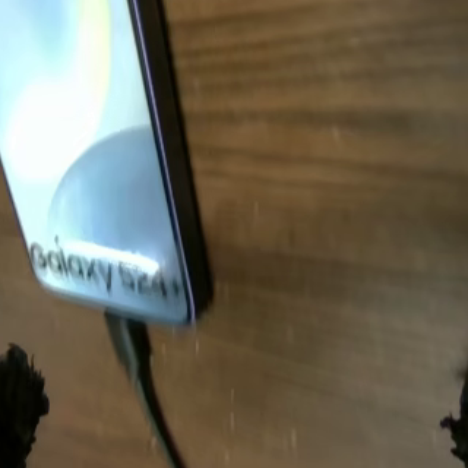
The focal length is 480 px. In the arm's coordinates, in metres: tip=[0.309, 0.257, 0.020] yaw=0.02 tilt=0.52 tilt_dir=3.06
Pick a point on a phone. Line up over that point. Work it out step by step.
Phone: pixel (57, 2)
Going straight down, the gripper lands at: (312, 309)
Error right in the picture ≈ -0.068 m
Error up in the picture ≈ 0.071 m
Picture right, in the arm's axes = (cos(yaw), sin(yaw)) = (cos(0.02), sin(0.02)) = (1.000, 0.020)
Picture up, in the arm's axes = (-sin(yaw), cos(yaw)) = (-0.020, 1.000)
Move = error right * picture right + error up * picture up = -0.068 * (1.000, 0.020) + 0.071 * (-0.020, 1.000) = (-0.069, 0.070) m
Target = tip + move = (0.309, 0.257) + (-0.069, 0.070) = (0.240, 0.327) m
Distance to move = sqrt((-0.069)^2 + 0.070^2) = 0.098 m
Lined up to begin with (within 0.02 m)? 0.098 >= 0.02, so no
